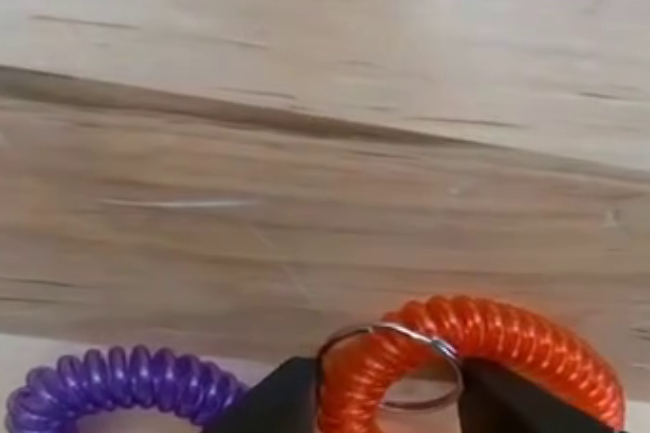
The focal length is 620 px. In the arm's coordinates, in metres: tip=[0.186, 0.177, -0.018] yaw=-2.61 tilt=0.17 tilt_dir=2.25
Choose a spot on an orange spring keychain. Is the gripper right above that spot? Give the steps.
Orange spring keychain: at (493, 331)
Spot straight below the gripper: (390, 378)
Gap right in the picture ≈ 0.018 m
Gap up in the picture ≈ 0.008 m
Picture right, in the arm's axes = (cos(yaw), sin(yaw)) = (cos(-2.61), sin(-2.61)) = (-0.862, -0.507)
Picture up, in the arm's axes = (-sin(yaw), cos(yaw)) = (0.507, -0.862)
Move = gap right · picture right + gap up · picture up = 0.018 · (-0.862, -0.507) + 0.008 · (0.507, -0.862) = (-0.011, -0.016) m
Goal = tip + move = (0.186, 0.177) + (-0.011, -0.016) = (0.175, 0.161) m
Distance to move = √((-0.011)² + (-0.016)²) = 0.019 m
Lined up (within 0.02 m)? 0.019 < 0.02, so yes
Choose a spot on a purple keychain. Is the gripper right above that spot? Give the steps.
Purple keychain: at (107, 422)
Spot straight below the gripper: (390, 378)
Gap right in the picture ≈ -0.054 m
Gap up in the picture ≈ -0.015 m
Picture right, in the arm's axes = (cos(yaw), sin(yaw)) = (cos(-2.61), sin(-2.61)) = (-0.862, -0.507)
Picture up, in the arm's axes = (-sin(yaw), cos(yaw)) = (0.507, -0.862)
Move = gap right · picture right + gap up · picture up = -0.054 · (-0.862, -0.507) + (-0.015) · (0.507, -0.862) = (0.039, 0.040) m
Goal = tip + move = (0.186, 0.177) + (0.039, 0.040) = (0.225, 0.217) m
Distance to move = √(0.039² + 0.040²) = 0.056 m
Lined up (within 0.02 m)? 0.056 ≥ 0.02, so no
